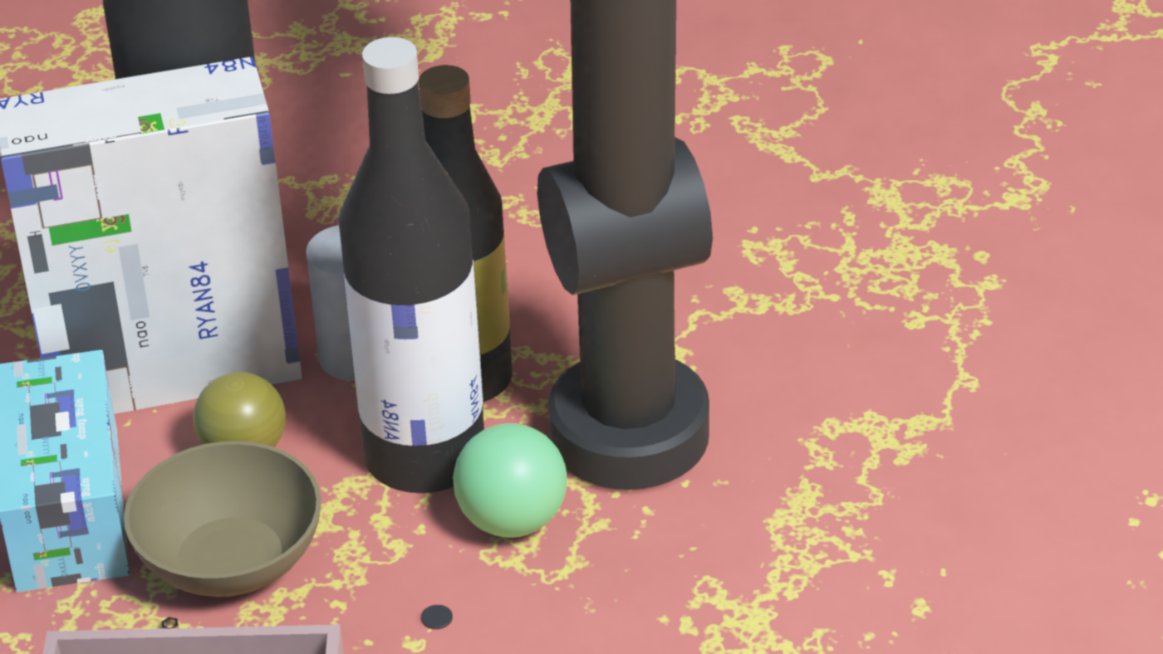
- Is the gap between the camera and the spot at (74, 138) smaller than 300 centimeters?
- yes
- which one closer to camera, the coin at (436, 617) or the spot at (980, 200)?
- the coin at (436, 617)
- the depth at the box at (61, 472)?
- 168 centimeters
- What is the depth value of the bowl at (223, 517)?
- 174 centimeters
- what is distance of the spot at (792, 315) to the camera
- 188 centimeters
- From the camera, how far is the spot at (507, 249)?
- 194 centimeters
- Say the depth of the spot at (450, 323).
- 168 centimeters
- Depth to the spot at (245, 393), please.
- 175 centimeters
